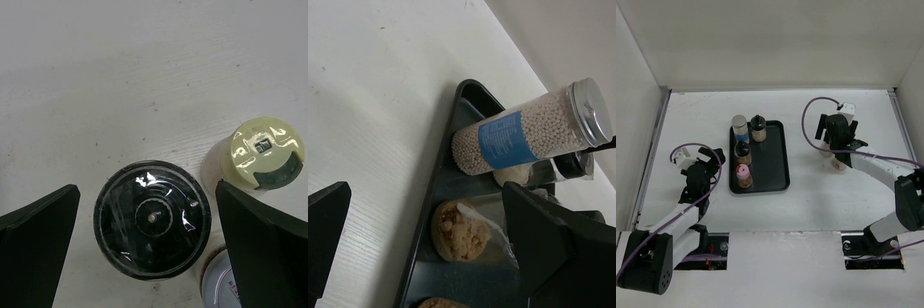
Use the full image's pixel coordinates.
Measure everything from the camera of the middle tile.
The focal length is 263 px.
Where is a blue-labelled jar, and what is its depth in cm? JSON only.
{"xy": [526, 131], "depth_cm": 23.8}
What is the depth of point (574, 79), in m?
0.54
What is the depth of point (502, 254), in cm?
20.4
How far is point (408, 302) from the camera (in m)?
0.22
